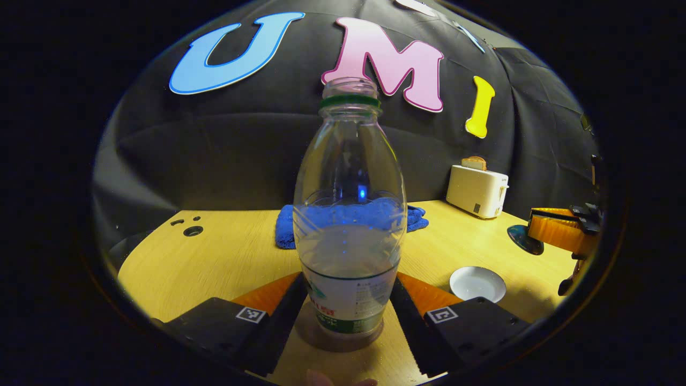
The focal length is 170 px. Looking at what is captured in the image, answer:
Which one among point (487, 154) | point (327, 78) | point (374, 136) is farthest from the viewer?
point (487, 154)

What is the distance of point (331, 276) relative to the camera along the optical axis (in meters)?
0.082

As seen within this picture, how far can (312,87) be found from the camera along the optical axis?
28.3 centimetres

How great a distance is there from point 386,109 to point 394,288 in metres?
0.405

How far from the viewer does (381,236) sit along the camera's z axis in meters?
0.082

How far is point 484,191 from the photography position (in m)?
0.418

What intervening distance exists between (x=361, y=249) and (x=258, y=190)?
1.227 feet

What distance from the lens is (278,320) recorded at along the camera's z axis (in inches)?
2.66

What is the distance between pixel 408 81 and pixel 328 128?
16.32 inches

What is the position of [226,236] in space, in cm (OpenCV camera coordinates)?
(-24.1, 9.1, 27.6)

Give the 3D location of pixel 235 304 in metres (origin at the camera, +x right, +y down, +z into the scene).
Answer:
(-0.068, 0.075, 0.068)

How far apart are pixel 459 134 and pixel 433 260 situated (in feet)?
1.570

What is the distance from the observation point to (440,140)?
454 millimetres

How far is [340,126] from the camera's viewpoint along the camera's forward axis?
0.080 metres

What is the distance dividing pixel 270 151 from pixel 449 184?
1.956ft

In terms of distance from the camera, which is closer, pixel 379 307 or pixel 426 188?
pixel 379 307

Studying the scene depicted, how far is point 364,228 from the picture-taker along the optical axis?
79 millimetres

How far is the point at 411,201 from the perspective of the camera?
1.805 feet

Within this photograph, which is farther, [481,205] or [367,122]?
[481,205]

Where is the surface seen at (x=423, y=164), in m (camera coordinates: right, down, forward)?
(0.229, -0.110, 0.482)

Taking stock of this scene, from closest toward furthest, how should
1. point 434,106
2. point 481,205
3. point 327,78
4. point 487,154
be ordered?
point 327,78 → point 434,106 → point 481,205 → point 487,154

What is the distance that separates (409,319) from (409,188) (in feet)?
1.587

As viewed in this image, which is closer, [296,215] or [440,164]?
[296,215]
